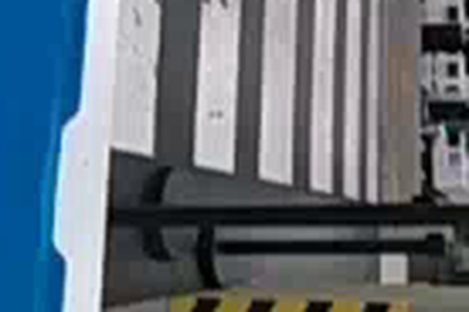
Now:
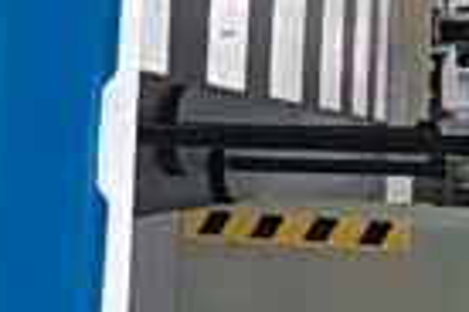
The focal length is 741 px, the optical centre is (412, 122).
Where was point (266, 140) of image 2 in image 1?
[257, 215]
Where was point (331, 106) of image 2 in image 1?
[322, 188]
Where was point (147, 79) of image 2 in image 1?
[130, 158]
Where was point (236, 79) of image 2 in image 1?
[224, 160]
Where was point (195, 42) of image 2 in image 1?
[182, 124]
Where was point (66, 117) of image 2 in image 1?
[20, 162]
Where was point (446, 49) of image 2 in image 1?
[436, 129]
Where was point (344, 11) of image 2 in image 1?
[334, 92]
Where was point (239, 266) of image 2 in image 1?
out of view
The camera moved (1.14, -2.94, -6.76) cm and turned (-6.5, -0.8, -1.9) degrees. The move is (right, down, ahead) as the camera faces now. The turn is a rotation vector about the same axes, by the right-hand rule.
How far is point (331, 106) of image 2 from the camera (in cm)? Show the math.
In image 1: (322, 188)
Lens distortion: small
Corrected for the turn = (322, 188) rotated by (6.5, 0.8, 1.9) degrees = (332, 101)
Parallax in y = 101 − 106 = -5 px, too small to triangulate
Estimated depth ≈ 474.6 cm
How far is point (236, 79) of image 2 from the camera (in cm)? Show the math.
In image 1: (224, 160)
Lens distortion: small
Corrected for the turn = (224, 160) rotated by (6.5, 0.8, 1.9) degrees = (235, 70)
Parallax in y = 70 − 79 = -9 px, too small to triangulate
Estimated depth ≈ 304.1 cm
